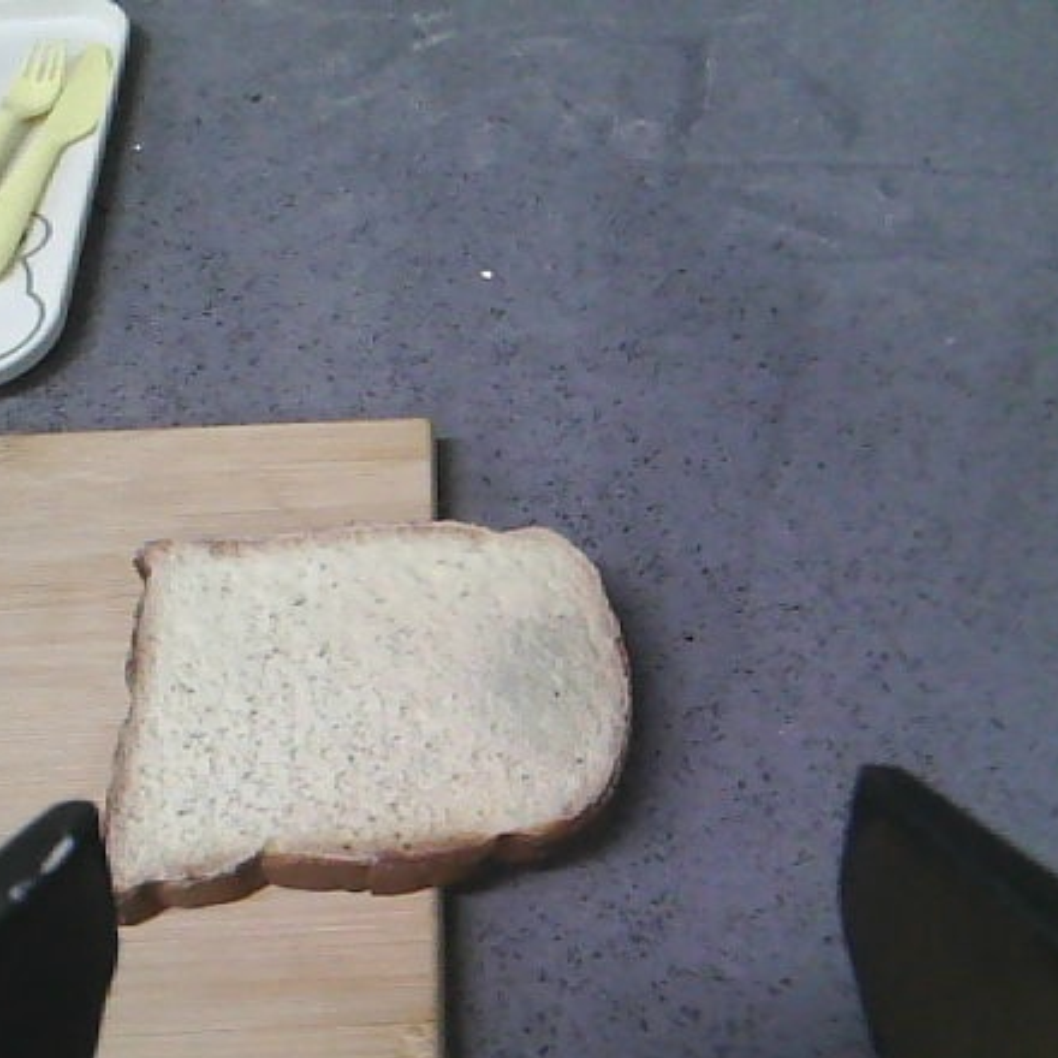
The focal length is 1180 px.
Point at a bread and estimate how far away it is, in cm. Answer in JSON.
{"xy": [383, 708], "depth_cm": 32.4}
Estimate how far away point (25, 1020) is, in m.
0.10
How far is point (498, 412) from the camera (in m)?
0.43
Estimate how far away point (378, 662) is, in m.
0.33
